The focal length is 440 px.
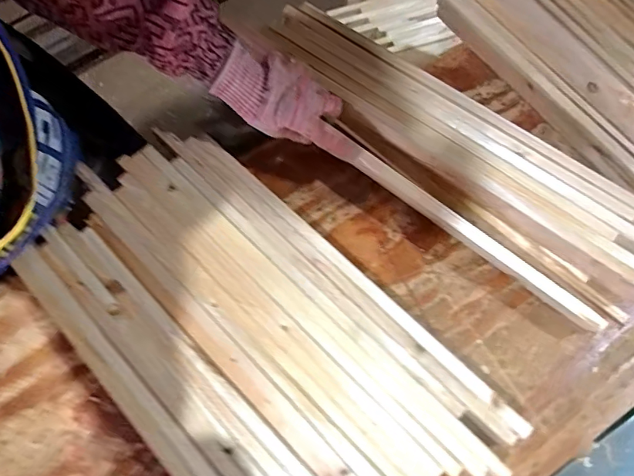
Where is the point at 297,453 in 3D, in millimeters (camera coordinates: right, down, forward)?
(-19, 211, 435)

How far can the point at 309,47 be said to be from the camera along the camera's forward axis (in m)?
0.561

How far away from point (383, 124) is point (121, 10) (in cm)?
28.8

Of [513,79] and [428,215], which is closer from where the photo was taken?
[428,215]

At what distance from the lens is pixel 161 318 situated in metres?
0.482

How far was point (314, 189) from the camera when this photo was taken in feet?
1.883

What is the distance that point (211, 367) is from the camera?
1.519ft

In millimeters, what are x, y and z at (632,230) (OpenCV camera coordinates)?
(340, -8, 463)

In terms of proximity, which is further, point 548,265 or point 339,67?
point 339,67

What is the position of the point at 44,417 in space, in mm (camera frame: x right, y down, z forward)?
(-291, 192, 487)

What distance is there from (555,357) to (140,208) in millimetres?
510

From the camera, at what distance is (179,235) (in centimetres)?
51.3

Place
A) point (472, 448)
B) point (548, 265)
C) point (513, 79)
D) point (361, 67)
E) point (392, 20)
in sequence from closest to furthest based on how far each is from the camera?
point (472, 448) < point (548, 265) < point (361, 67) < point (513, 79) < point (392, 20)

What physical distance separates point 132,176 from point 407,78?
0.354 meters

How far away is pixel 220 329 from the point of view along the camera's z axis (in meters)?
0.475

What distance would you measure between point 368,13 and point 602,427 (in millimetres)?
855

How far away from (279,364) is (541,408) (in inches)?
11.49

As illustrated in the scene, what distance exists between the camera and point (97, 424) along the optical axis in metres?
0.484

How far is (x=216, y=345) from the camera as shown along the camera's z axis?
469 mm

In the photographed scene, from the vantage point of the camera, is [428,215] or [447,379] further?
[428,215]

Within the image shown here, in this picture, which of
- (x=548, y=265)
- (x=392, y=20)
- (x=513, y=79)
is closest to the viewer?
(x=548, y=265)

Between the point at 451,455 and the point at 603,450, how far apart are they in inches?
7.37

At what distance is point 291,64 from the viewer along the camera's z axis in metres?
0.489
